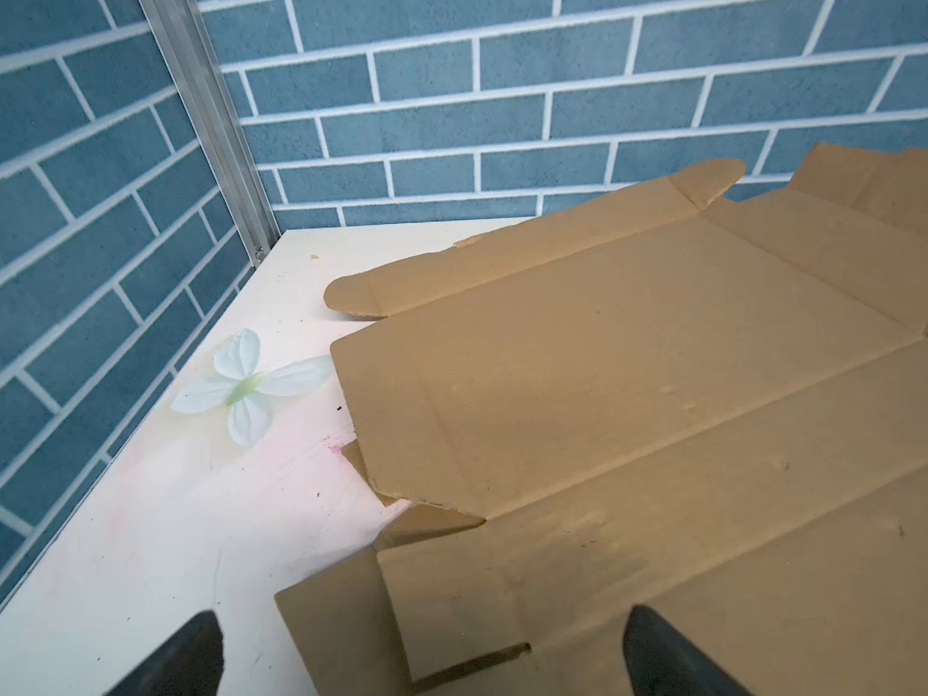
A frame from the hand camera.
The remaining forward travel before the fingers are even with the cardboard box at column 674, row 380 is 5.7 inches.
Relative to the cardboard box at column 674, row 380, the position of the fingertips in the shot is lower.
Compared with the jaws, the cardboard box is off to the right.
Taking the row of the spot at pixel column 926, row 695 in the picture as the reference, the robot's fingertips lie above it.
